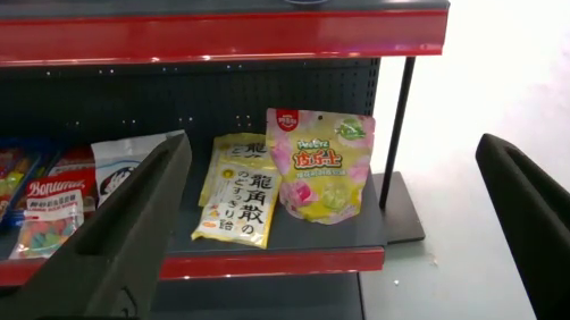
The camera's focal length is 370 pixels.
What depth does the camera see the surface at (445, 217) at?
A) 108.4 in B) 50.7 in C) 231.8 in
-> B
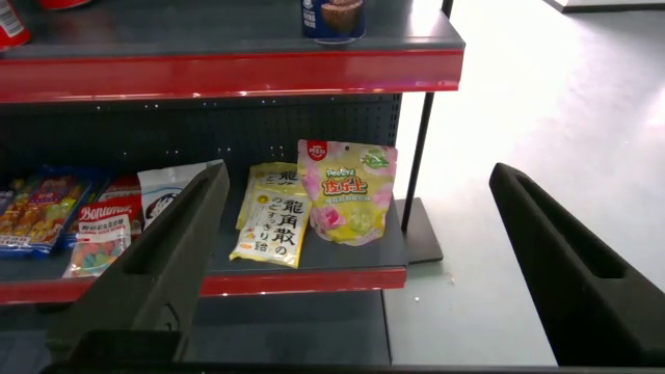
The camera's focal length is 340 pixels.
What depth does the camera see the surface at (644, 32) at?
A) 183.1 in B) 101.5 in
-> B
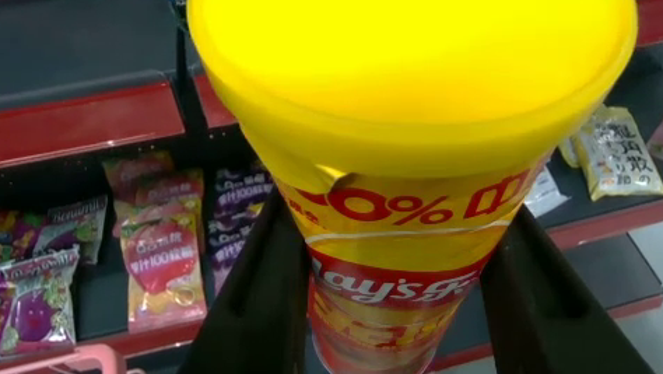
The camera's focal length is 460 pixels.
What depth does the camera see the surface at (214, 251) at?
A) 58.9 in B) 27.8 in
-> B
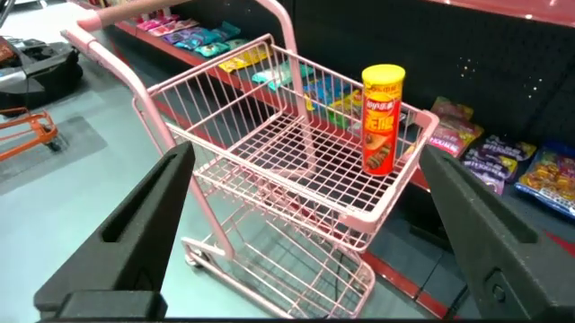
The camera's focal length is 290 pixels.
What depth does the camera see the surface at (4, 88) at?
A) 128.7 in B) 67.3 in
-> B
